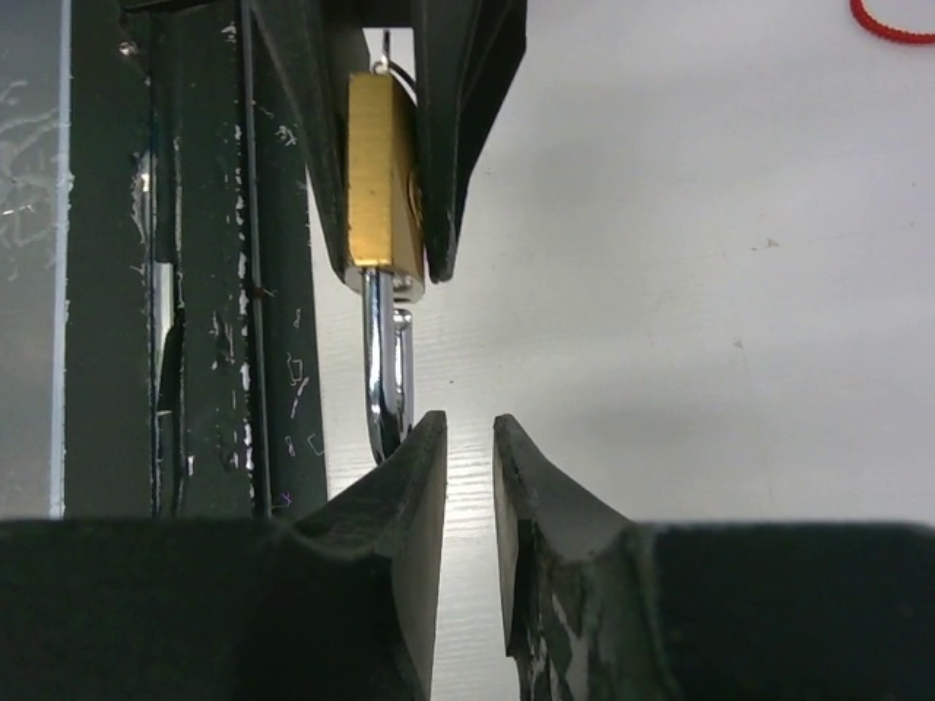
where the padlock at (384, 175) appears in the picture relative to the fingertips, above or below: Above
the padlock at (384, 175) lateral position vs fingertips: Left: 0.7 in
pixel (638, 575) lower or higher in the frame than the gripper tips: Lower
